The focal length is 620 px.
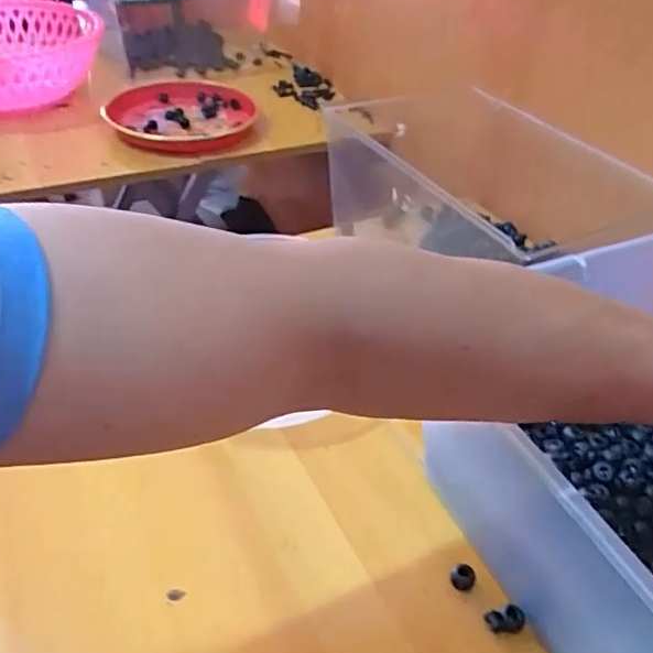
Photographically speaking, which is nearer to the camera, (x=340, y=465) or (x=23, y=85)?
(x=340, y=465)

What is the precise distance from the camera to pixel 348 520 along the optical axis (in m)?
0.466

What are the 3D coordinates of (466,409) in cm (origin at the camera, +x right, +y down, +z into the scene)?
(6.4, 3.8, 28.6)

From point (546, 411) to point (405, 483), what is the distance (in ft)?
0.648

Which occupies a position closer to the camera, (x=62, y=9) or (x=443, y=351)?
(x=443, y=351)

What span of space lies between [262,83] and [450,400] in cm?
96.3

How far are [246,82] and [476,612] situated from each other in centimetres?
96.2

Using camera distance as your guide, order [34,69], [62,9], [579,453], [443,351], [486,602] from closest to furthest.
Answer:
[443,351]
[486,602]
[579,453]
[34,69]
[62,9]

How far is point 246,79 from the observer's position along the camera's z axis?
43.13 inches

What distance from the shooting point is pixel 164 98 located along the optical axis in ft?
3.192

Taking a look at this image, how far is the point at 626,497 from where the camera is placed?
43.2cm

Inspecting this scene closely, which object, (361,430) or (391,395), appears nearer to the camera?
(391,395)

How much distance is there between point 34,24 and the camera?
104.7cm

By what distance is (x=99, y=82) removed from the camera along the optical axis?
111.3 centimetres

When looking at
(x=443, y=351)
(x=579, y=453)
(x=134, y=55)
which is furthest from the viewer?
(x=134, y=55)

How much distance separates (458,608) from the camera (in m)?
0.392

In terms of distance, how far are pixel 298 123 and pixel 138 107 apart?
0.248 meters

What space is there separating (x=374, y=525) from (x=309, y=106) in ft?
2.535

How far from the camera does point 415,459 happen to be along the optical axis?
1.550 ft

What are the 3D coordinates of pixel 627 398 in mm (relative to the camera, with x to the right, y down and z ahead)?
(140, 33, 287)

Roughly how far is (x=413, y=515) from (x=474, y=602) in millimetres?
82

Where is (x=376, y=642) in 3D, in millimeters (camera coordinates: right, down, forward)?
(36, 231, 462)

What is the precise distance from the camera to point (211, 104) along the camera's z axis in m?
0.980
